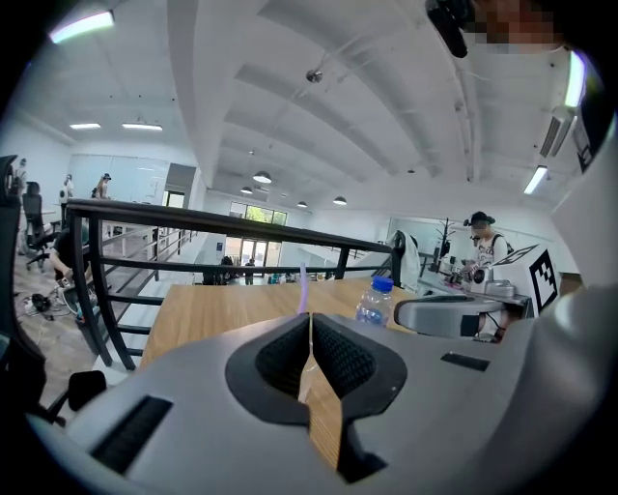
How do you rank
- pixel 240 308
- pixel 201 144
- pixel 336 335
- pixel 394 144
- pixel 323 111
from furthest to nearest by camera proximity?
pixel 394 144
pixel 323 111
pixel 201 144
pixel 240 308
pixel 336 335

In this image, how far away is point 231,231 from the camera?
617 millimetres

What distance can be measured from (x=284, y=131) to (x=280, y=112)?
710 mm

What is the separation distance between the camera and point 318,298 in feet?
2.004

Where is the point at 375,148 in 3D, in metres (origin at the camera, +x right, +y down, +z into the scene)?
(1.997, -2.984, 3.797)

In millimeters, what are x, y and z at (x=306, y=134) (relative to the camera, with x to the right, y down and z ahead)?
(-104, -3282, 3736)

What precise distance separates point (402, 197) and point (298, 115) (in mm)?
4783

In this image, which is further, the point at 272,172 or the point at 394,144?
the point at 272,172

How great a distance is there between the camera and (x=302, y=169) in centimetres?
578.4

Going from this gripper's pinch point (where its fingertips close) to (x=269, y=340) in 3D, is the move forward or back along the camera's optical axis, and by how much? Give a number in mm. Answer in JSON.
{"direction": "back", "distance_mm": 38}

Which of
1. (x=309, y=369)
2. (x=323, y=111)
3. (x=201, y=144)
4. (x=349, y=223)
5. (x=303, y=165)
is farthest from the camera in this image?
(x=349, y=223)

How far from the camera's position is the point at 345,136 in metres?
3.503

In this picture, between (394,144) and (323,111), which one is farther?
(394,144)

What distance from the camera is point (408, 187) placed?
493.1cm

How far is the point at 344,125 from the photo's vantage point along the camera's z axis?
3124mm

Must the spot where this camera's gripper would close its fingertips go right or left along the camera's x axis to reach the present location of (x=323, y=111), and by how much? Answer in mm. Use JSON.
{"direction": "right", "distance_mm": 300}

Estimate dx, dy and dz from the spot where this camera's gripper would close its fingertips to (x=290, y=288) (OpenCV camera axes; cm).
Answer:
(-9.9, 14.4, 53.8)

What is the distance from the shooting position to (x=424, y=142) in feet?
9.059

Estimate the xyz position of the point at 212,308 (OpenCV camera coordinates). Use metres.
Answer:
(-0.293, 0.191, 0.373)

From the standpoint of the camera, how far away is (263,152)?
4.646 m

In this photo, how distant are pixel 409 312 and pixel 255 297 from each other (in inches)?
19.82

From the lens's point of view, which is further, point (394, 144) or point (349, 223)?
point (349, 223)

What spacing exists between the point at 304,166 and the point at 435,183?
202.23 inches

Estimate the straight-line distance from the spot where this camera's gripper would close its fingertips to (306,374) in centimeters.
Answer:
24.7

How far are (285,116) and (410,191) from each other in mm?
5139

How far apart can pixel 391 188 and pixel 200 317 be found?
6785 millimetres

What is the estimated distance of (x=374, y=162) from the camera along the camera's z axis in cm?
463.0
